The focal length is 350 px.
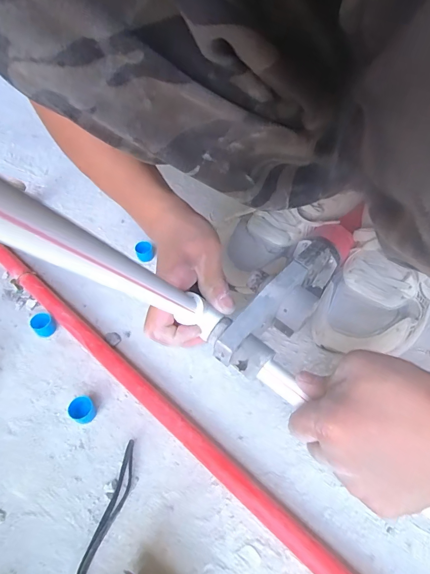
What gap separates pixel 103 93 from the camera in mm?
176

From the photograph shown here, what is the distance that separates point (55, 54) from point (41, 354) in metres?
0.333

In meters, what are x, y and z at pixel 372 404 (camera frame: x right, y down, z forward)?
(0.101, 0.075, 0.221)

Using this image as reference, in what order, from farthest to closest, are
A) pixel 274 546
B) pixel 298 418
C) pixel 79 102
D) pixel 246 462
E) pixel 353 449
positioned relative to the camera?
pixel 246 462 → pixel 274 546 → pixel 298 418 → pixel 353 449 → pixel 79 102

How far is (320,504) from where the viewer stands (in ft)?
1.012

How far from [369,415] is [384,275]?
0.662 ft

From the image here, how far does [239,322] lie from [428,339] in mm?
252

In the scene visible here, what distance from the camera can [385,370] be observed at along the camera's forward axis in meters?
0.233

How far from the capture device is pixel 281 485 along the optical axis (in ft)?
1.038

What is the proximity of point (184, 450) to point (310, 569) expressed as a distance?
0.139 metres

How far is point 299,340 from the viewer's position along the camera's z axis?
0.404 m

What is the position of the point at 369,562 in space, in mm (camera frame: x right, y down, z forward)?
(127, 225, 282)

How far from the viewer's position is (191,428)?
0.331 m

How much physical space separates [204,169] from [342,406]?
0.626 ft

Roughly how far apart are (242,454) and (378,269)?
241 millimetres

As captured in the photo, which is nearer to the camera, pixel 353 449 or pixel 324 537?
pixel 353 449

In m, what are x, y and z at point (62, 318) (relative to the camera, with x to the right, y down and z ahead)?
(-0.180, 0.037, 0.407)

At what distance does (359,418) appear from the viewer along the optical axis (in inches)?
8.66

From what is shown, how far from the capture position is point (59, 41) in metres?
0.150

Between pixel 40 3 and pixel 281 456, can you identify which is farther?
pixel 281 456

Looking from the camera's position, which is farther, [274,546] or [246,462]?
[246,462]

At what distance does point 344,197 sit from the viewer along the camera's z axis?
0.428 meters

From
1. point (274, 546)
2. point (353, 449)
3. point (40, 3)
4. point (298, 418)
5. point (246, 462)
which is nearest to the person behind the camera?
point (40, 3)
